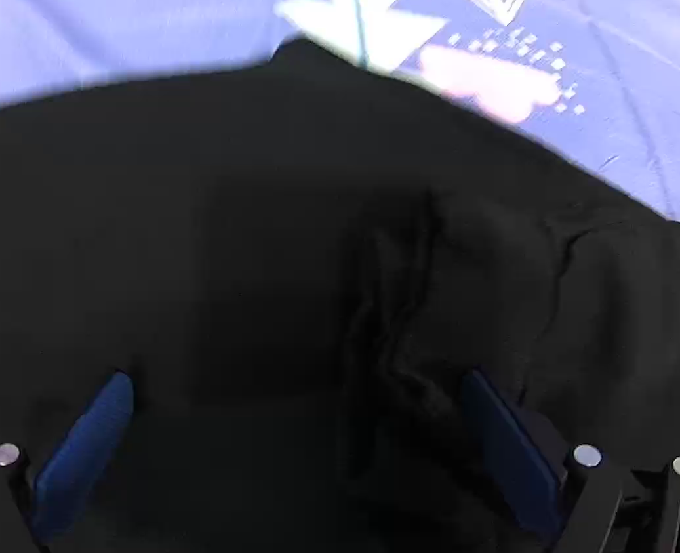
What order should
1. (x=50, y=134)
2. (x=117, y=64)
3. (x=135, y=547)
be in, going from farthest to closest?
(x=117, y=64) > (x=50, y=134) > (x=135, y=547)

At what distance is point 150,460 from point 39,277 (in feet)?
0.24

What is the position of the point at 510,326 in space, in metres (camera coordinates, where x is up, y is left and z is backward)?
(-0.017, -0.057, -0.125)

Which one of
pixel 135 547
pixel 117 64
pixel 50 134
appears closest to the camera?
pixel 135 547

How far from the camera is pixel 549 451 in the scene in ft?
0.25

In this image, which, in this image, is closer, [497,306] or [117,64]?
[497,306]

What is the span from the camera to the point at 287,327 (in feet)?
0.40

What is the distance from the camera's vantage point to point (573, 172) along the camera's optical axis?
15.9cm

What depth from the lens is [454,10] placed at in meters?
0.21

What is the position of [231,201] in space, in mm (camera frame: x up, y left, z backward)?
(25, 35, -128)

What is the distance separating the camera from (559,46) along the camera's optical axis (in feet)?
0.71

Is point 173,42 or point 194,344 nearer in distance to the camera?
point 194,344

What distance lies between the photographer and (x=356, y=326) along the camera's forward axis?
0.12 m

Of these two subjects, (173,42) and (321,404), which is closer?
(321,404)

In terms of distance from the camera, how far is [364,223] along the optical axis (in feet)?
0.44

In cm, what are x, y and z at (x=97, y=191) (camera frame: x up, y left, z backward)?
(2.9, 8.4, -11.9)

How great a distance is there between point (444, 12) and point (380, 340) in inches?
8.21

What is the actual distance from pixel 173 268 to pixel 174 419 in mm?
48

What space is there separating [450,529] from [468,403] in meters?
0.04

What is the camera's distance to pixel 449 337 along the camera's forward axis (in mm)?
121

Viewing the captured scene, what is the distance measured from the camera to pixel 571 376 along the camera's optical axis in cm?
13.3

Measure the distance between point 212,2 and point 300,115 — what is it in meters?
0.12

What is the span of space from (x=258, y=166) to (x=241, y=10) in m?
0.12
